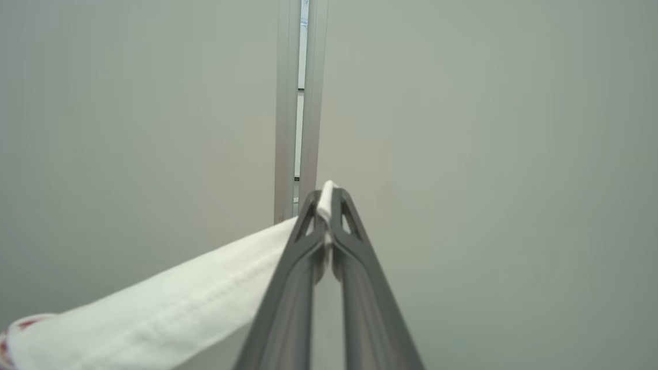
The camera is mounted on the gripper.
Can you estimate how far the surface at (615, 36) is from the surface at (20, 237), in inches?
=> My estimate is 50.2 in.
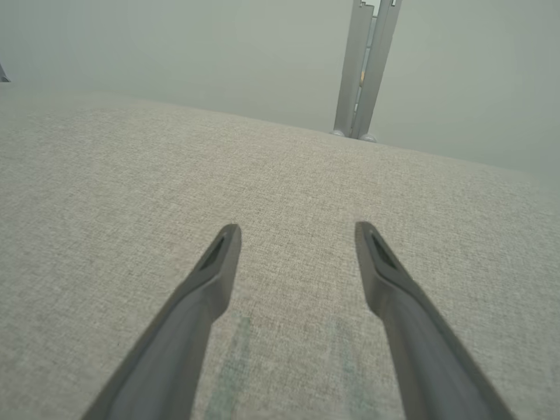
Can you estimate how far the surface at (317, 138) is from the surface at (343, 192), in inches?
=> My estimate is 4.5 in.
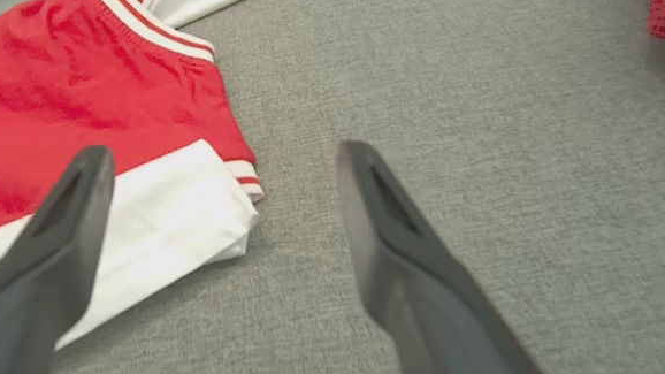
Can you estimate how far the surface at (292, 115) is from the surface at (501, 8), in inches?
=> My estimate is 4.8 in.
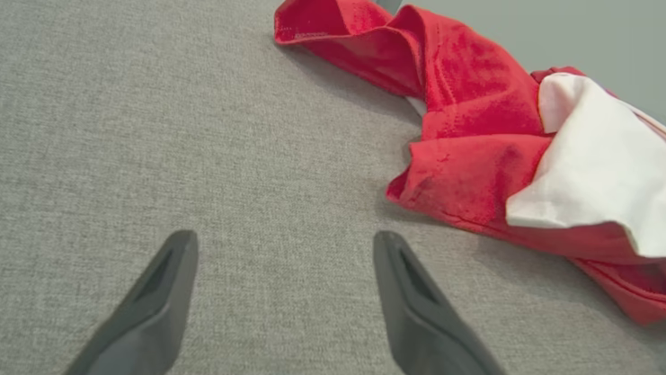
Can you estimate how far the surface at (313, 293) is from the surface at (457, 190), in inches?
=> My estimate is 3.4 in.
